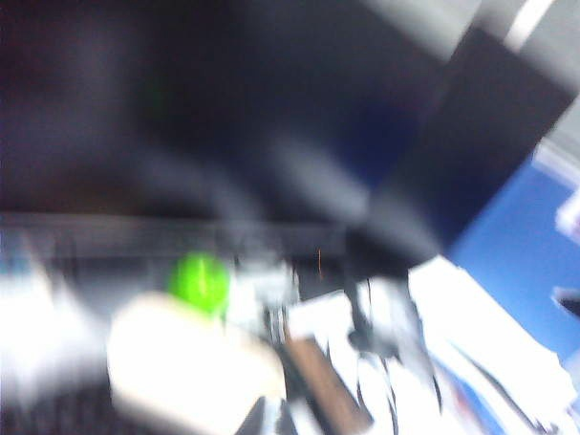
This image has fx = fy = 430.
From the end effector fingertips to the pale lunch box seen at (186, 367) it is 362 millimeters.
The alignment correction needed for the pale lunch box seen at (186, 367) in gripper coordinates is 117 millimeters left and 243 millimeters down.
